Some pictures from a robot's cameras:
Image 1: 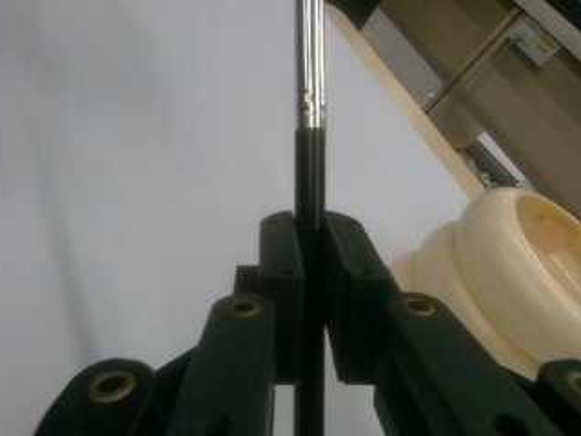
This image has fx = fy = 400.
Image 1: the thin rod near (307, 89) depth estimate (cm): 10.1
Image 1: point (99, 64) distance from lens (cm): 26.3
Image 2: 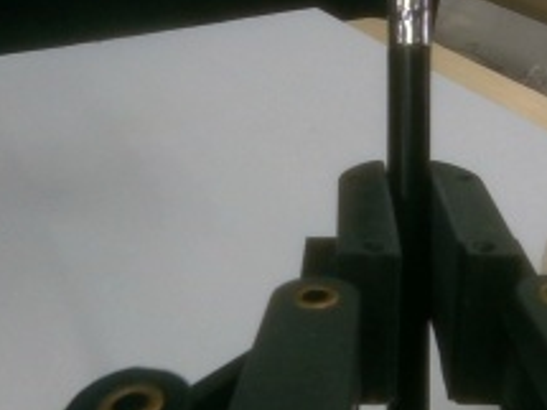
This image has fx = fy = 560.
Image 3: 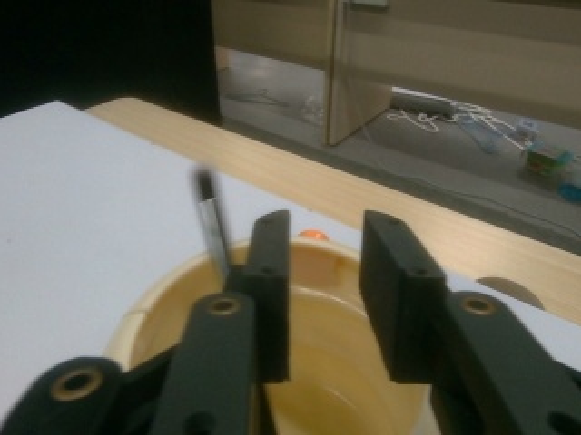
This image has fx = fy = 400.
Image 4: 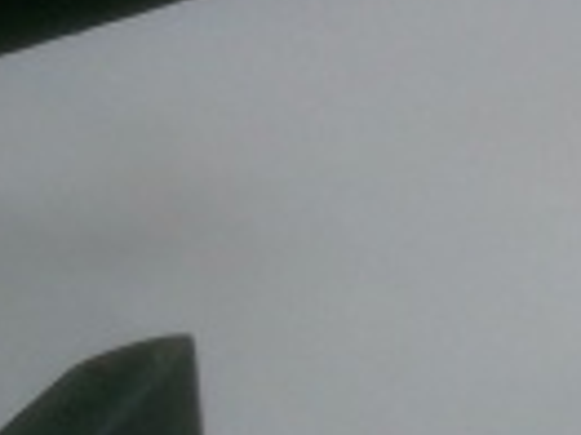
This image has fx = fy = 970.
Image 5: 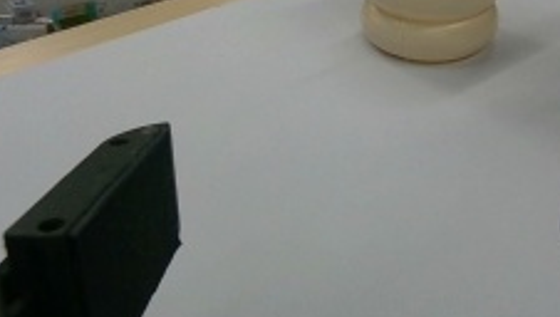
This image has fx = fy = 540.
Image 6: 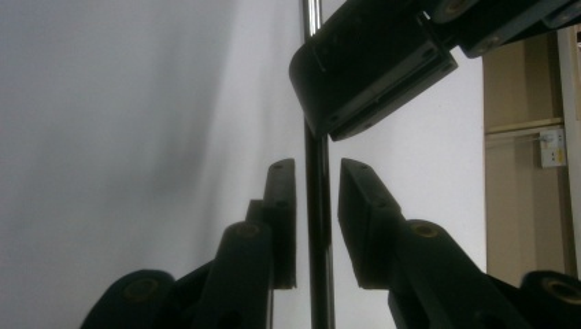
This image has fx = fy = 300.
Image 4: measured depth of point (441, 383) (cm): 28.7
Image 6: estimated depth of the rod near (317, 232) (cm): 9.2
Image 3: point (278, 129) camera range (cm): 181.2
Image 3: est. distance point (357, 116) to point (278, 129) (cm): 35.7
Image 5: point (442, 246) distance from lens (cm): 25.2
